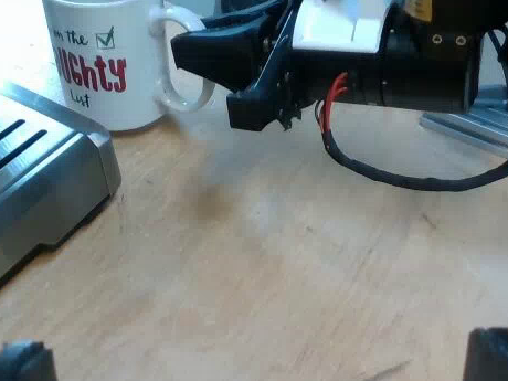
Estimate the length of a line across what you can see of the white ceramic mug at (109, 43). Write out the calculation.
Physical size ≈ 10.4 cm
Opposite edges: (55, 56), (201, 23)
Apparent size = √((201 - 55)² + (56 - 23)²) = 150 px
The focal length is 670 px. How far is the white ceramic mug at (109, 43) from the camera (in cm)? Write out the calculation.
Depth = focal length · physical size / apparent size = 670 · 10.4 / 150 = 46.5 cm
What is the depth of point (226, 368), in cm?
37.2
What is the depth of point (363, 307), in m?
0.420
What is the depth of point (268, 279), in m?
0.424
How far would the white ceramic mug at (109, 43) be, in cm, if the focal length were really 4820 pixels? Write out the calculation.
Depth = focal length · physical size / apparent size = 4820 · 10.4 / 150 = 334.2 cm
